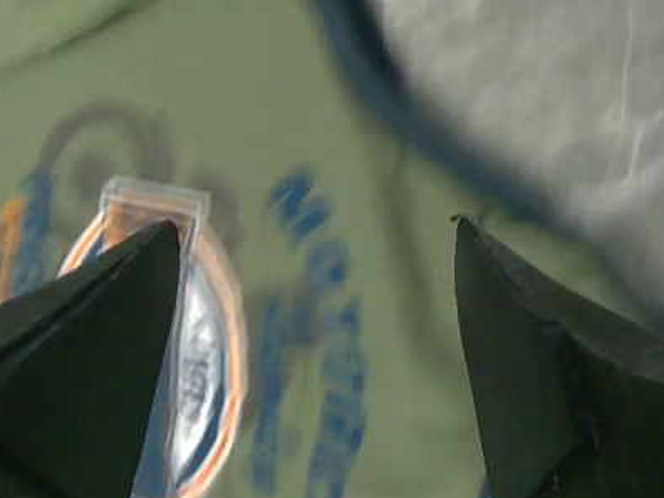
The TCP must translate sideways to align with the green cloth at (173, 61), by 8 centimeters left.
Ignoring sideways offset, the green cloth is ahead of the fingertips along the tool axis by 17 centimeters.
